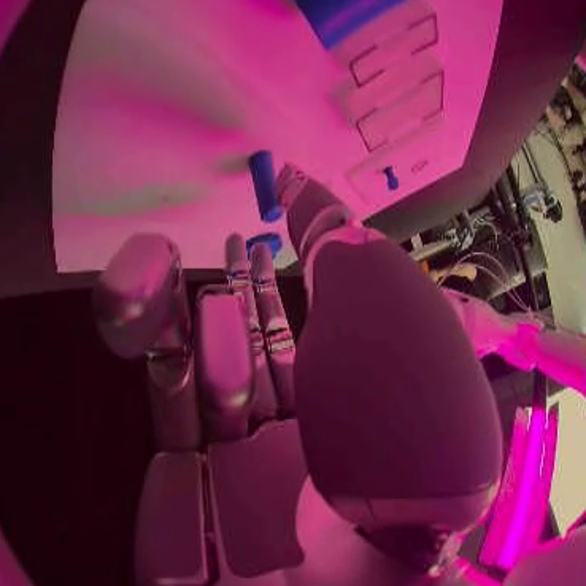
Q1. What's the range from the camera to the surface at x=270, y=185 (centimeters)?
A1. 12.9 cm or so.

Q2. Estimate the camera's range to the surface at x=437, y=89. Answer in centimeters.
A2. It's about 9.4 cm away.

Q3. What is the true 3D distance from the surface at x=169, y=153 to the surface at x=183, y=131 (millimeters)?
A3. Estimated: 18 mm.

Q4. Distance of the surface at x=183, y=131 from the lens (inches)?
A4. About 4.2 in.

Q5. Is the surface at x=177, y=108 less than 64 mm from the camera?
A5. No.

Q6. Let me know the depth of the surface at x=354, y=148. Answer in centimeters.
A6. About 17.0 cm.

